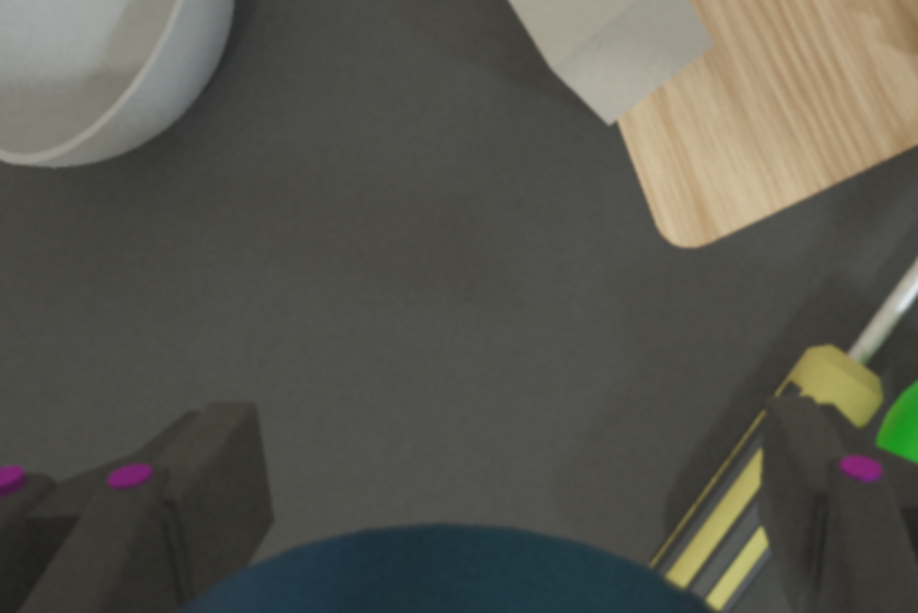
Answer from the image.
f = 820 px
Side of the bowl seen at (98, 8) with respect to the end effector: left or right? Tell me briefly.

Confirmed: left.

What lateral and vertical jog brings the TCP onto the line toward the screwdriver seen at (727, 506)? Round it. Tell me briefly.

0.04 m right and 0.03 m down in the gripper frame.

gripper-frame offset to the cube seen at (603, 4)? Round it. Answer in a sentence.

Travel 0.02 m right, 0.06 m up and 0.08 m forward.

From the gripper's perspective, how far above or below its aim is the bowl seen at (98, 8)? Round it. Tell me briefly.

Roughly 0.06 m up.

